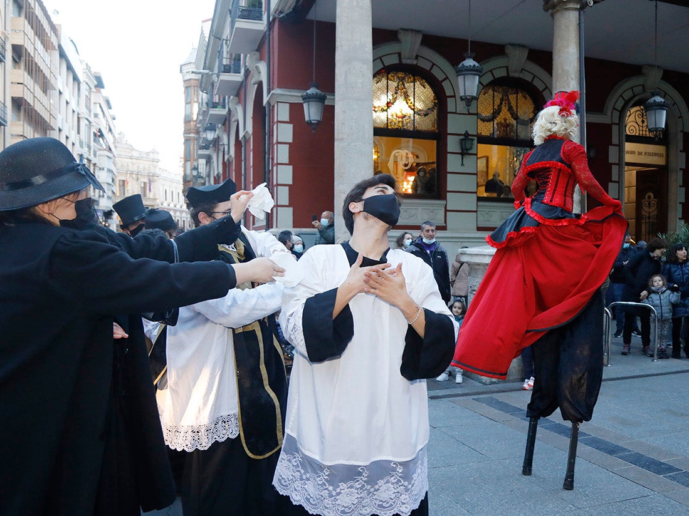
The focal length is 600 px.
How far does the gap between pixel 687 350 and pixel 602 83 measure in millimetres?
9146

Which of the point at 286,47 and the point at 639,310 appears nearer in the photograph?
the point at 639,310

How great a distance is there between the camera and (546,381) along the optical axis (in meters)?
3.93

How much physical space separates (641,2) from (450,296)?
7687 millimetres

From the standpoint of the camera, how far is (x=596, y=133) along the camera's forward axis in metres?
15.4

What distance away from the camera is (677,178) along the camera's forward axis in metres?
16.4

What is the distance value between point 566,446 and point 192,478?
2904 millimetres

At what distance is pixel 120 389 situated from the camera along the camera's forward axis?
234 cm

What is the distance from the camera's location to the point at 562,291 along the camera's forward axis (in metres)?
3.95

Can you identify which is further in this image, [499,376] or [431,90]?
[431,90]

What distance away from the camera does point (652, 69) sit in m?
15.7

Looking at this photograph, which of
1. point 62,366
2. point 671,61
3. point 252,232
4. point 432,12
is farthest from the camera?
point 671,61

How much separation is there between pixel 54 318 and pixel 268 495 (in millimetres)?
1724

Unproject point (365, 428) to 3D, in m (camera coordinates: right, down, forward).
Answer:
(0.09, 0.67, 2.38)

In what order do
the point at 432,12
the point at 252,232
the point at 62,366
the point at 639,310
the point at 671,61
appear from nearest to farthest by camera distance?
the point at 62,366 → the point at 252,232 → the point at 639,310 → the point at 432,12 → the point at 671,61

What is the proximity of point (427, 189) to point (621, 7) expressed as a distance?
5668 mm

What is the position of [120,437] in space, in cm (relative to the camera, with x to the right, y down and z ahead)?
(-82, 66, 227)

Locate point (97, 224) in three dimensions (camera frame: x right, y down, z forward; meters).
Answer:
(-1.08, -0.15, 2.71)

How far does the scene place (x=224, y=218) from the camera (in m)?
3.15

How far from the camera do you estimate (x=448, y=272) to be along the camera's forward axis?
9.22 m

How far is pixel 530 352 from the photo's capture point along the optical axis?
6648 millimetres

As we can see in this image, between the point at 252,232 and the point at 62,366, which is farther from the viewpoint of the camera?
the point at 252,232

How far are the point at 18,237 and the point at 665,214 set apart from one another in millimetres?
17950
